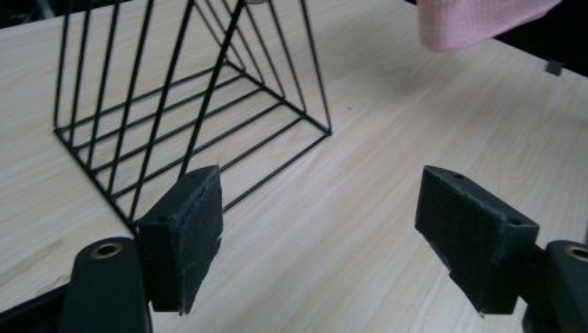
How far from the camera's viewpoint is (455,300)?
0.693 feet

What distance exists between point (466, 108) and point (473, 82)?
0.07 metres

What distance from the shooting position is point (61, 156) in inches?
9.73

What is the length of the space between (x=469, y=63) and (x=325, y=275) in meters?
0.40

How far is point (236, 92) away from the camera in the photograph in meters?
0.33

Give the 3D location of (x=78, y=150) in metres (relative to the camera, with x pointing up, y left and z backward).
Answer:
(0.014, 0.181, -0.250)

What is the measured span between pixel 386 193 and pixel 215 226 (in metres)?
0.20

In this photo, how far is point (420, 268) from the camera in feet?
0.73

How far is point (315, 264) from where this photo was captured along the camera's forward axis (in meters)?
0.21

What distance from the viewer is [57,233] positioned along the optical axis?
205 millimetres

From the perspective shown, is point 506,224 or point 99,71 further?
point 99,71

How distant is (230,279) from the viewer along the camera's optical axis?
0.660 ft

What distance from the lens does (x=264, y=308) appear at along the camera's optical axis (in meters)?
0.19

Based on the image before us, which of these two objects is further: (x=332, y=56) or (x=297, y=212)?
(x=332, y=56)

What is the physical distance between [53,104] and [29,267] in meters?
0.17

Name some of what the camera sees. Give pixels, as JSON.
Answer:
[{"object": "wire rack", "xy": [187, 104]}]

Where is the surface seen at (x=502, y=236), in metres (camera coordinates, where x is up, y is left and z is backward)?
(-0.015, -0.045, -0.064)

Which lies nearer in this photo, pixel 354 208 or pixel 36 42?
pixel 354 208
